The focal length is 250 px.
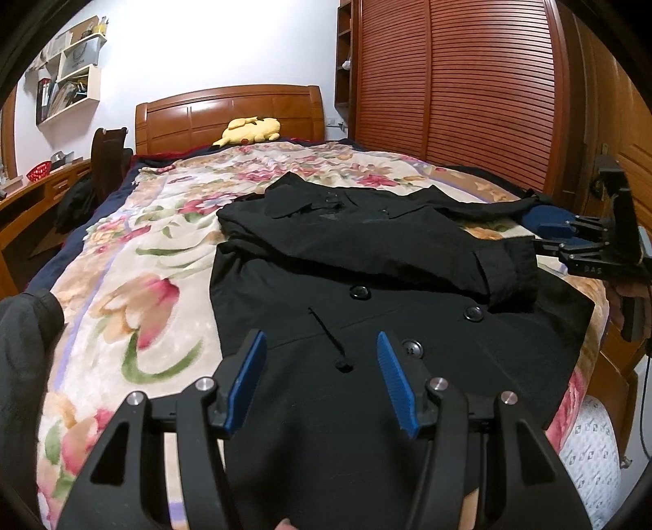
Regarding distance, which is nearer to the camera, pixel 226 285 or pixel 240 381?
pixel 240 381

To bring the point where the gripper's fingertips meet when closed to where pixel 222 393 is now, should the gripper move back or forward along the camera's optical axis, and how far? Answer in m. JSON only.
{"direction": "back", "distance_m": 0.058}

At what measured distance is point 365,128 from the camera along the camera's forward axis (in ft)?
5.021

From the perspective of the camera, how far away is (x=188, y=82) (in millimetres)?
1266

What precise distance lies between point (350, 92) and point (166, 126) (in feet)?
4.410

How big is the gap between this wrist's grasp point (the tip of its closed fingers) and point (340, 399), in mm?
75

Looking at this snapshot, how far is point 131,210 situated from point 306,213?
610mm

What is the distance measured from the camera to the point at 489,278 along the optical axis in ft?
0.782

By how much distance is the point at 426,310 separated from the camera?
247 mm

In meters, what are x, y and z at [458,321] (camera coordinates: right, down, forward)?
(0.138, 0.052, 0.226)

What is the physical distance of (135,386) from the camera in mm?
168

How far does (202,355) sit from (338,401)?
0.139m

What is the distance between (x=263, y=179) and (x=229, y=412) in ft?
2.848

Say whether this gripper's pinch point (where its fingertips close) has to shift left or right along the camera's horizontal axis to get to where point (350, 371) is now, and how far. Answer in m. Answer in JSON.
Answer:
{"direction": "right", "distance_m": 0.022}

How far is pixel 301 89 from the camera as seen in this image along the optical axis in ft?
5.376

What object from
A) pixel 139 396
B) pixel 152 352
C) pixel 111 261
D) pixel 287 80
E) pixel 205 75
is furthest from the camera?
pixel 287 80

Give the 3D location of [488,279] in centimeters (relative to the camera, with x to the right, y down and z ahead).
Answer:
(18.6, 1.0, 23.8)

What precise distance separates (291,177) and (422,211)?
1.119ft

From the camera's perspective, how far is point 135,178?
1.028 meters

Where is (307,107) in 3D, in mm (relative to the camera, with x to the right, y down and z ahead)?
(-137, -1312, 1708)

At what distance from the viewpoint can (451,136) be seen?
3.081ft

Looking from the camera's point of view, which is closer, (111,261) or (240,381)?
(240,381)

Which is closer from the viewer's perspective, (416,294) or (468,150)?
(416,294)

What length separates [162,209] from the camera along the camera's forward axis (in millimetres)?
589

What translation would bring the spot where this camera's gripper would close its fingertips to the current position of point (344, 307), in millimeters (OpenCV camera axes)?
(22, 4, 133)

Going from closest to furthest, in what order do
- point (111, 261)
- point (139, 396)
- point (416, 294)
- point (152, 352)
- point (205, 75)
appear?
point (139, 396) < point (152, 352) < point (416, 294) < point (111, 261) < point (205, 75)

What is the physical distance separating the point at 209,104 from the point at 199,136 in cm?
27.2
